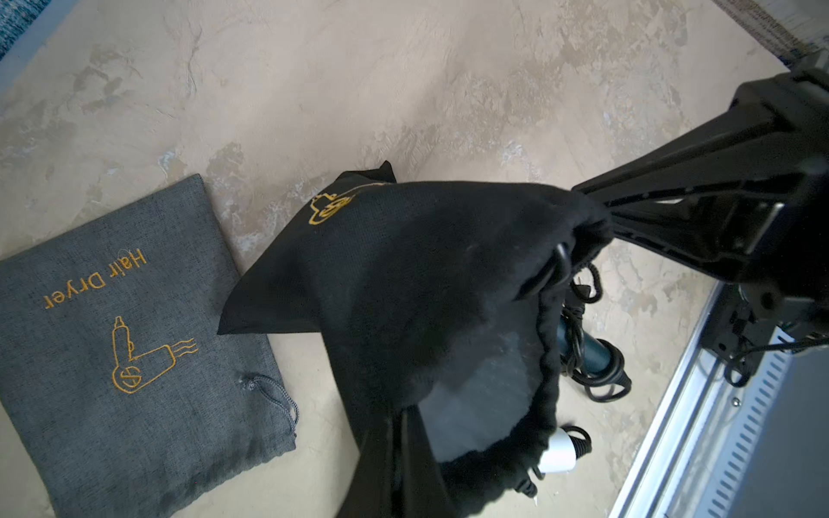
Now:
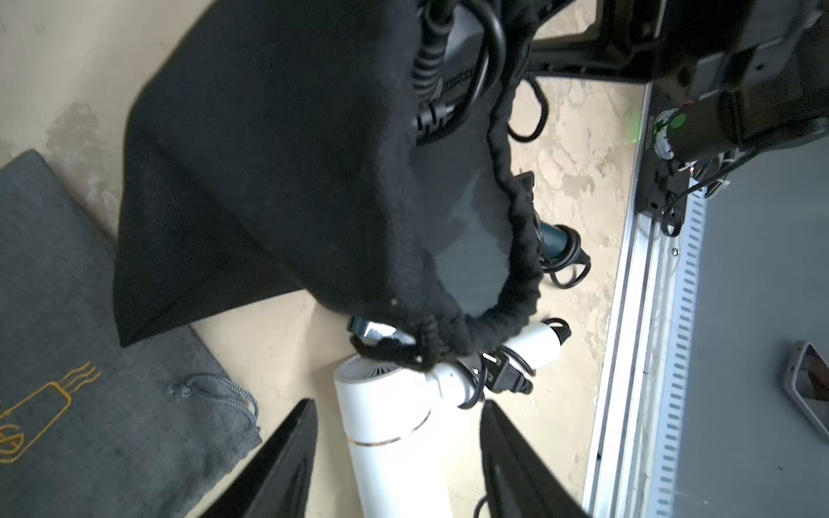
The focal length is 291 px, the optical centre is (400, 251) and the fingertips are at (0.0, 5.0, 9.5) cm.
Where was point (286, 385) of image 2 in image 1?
[323, 404]
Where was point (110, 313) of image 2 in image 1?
[218, 309]
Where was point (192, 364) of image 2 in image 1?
[261, 366]
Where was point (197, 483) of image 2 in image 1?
[241, 460]
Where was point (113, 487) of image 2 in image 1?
[184, 437]
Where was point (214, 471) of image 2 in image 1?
[255, 456]
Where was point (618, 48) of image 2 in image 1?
[706, 244]
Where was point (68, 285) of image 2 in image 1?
[195, 279]
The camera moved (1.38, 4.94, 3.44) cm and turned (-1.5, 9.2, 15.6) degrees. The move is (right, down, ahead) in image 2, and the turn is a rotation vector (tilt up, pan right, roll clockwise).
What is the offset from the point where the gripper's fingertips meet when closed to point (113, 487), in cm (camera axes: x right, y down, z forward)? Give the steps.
In image 1: (184, 437)
Lens distortion: small
With the camera's turn undone = (184, 437) rotated by (1.5, -9.2, -15.6) degrees = (175, 513)
Parallax in x = 175 - 113 = 62 px
Pixels from centre = 175 - 400 = -225 px
Depth = (focal length * move right - pixels from centre * move ahead) / parallax = (291 * 1.38 - (-225) * 3.44) / 62 = (401.58 - (-774)) / 62 = 1175.58 / 62 = 19.0 cm
Right of the camera: about -18.8 cm
Down from the camera: about 14.5 cm
Offset = (right, down, depth) - fingertips = (-18.8, 14.5, 19.0) - (0.0, 5.0, 9.5) = (-18.8, 9.5, 9.5) cm
Between the fingers? no
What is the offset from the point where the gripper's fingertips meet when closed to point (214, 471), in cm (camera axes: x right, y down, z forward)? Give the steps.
In image 1: (255, 456)
Lens distortion: small, but non-square pixels can throw off triangulation
Depth by eye: about 20.9 cm
Right of the camera: about -13.4 cm
Down from the camera: about 14.8 cm
Offset = (right, down, depth) - fingertips = (-13.4, 14.8, 20.9) - (0.0, 5.0, 9.5) = (-13.4, 9.8, 11.4) cm
Between the fingers? no
